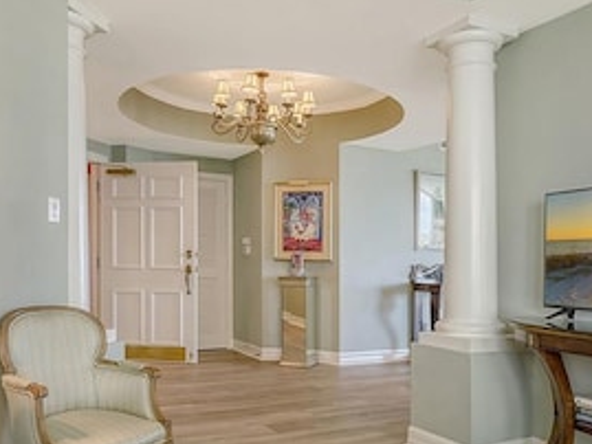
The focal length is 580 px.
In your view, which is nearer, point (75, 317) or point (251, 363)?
point (75, 317)

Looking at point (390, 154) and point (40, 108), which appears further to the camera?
point (390, 154)

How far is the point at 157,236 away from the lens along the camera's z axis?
6021 mm

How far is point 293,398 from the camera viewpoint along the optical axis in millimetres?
4538

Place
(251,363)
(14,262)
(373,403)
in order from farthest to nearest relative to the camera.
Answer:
1. (251,363)
2. (373,403)
3. (14,262)

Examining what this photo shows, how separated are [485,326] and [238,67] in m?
2.29

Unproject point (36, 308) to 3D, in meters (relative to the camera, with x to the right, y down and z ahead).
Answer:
(-1.16, 0.40, 2.63)

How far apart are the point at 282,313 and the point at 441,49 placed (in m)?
3.53

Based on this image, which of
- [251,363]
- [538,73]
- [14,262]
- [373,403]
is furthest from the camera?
[251,363]

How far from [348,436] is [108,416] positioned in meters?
1.63

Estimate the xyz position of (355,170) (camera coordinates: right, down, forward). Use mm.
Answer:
(649, -542, 6281)

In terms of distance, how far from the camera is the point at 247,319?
674 centimetres

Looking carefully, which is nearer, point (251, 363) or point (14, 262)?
point (14, 262)

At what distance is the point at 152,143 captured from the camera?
6389 mm

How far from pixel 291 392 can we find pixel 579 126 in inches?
119

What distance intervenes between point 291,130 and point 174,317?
236 centimetres

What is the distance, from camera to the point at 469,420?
2965mm

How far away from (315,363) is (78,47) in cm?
410

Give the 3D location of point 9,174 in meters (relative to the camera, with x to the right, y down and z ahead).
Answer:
(-1.27, -0.20, 2.65)

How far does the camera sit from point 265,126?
4.72 m

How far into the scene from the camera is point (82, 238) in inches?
127

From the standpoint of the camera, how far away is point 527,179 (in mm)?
3223

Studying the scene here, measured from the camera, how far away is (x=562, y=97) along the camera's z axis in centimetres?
306
